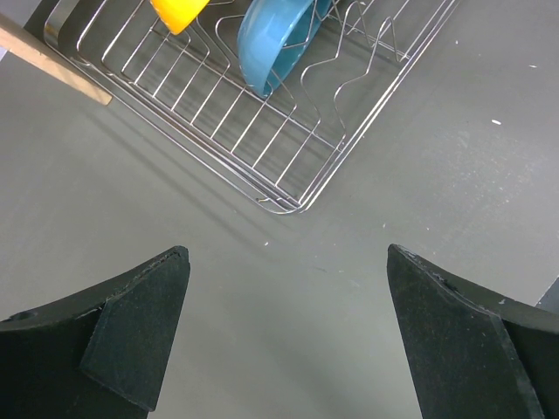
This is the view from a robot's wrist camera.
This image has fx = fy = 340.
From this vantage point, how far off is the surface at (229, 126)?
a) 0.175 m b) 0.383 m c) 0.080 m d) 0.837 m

b

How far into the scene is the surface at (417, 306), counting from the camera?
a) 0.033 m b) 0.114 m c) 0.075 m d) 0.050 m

b

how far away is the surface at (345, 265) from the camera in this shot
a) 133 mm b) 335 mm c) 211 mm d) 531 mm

b

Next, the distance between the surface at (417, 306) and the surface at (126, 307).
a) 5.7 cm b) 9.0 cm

b

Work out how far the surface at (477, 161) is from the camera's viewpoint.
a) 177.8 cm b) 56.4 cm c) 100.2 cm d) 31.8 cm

d

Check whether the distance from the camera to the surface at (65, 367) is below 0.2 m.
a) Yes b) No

a

